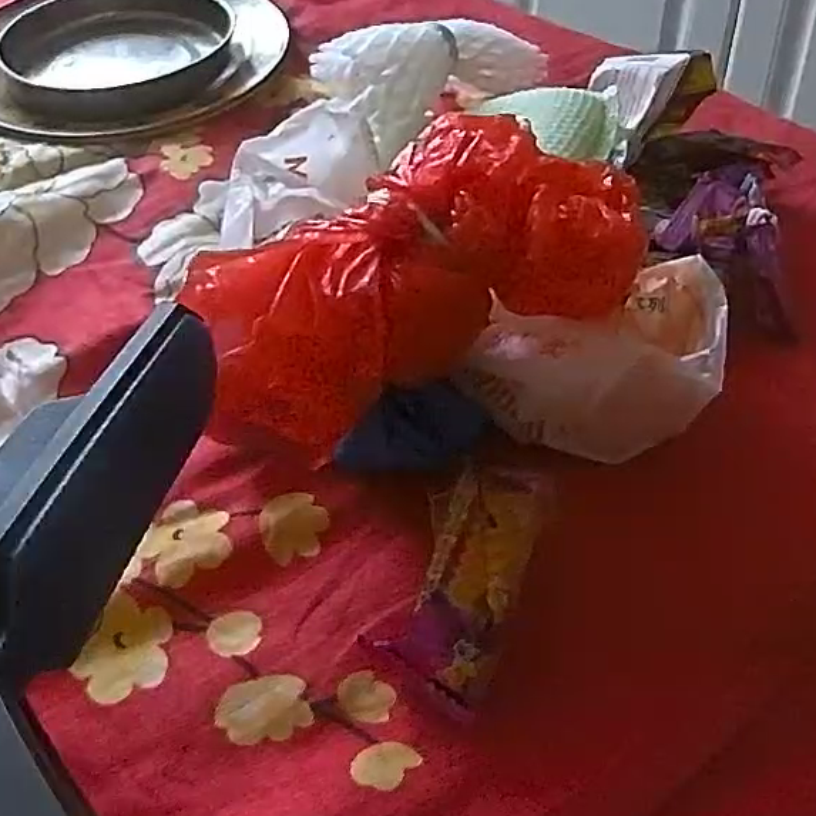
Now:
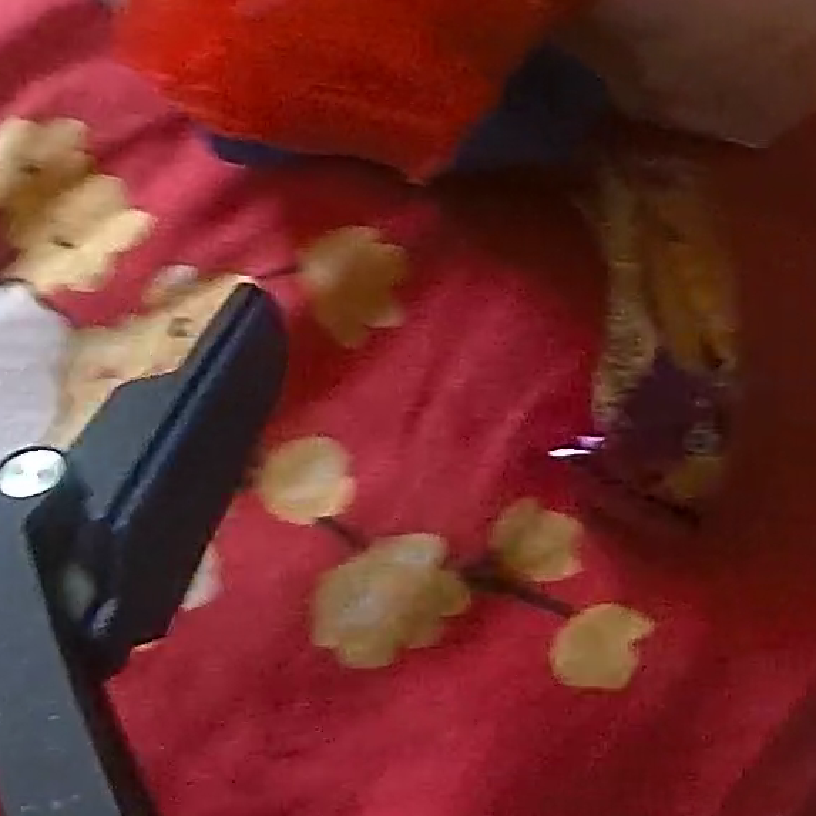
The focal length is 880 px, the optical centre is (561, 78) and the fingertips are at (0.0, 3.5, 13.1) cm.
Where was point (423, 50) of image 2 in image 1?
[310, 398]
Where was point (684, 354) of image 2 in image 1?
[462, 599]
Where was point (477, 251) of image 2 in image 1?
[382, 516]
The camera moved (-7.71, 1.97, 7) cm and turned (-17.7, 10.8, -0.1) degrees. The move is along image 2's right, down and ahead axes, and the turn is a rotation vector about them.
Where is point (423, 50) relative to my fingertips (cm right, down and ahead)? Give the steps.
Same point in image 1: (310, 398)
Lens distortion: too large to triangulate
Depth by eye ≈ 13.2 cm
Right of the camera = (x - centre x) · depth / focal length = (423 - 561) · 13.2 / 880 = -2.1 cm
Down from the camera = (y - centre y) · depth / focal length = (50 - 78) · 13.2 / 880 = -0.4 cm
From the fingertips = (right, down, depth) - fingertips = (-2.1, -0.4, 13.2) - (0.0, 3.5, 13.1) = (-2.1, -3.9, 0.1) cm
Is that point where the fingertips would close? no
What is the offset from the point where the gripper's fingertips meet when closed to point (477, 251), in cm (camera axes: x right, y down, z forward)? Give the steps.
Same point in image 1: (382, 516)
Lens distortion: too large to triangulate
Depth by eye ≈ 16.1 cm
Right of the camera = (x - centre x) · depth / focal length = (477 - 561) · 16.1 / 880 = -1.5 cm
Down from the camera = (y - centre y) · depth / focal length = (251 - 78) · 16.1 / 880 = 3.2 cm
From the fingertips = (right, down, depth) - fingertips = (-1.5, 3.2, 16.1) - (0.0, 3.5, 13.1) = (-1.5, -0.3, 3.0) cm
Is that point where the fingertips would close? no
